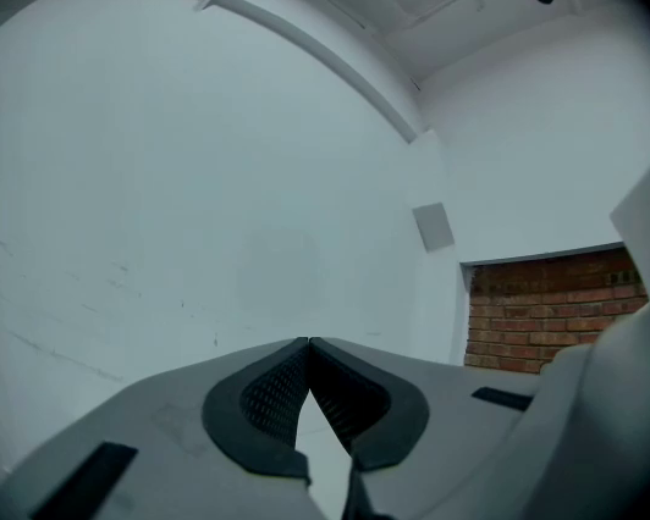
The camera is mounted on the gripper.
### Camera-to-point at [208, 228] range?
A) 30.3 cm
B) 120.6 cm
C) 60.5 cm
A)

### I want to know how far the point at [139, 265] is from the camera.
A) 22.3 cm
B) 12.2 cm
A)

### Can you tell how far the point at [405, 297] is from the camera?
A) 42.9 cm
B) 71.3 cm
B)

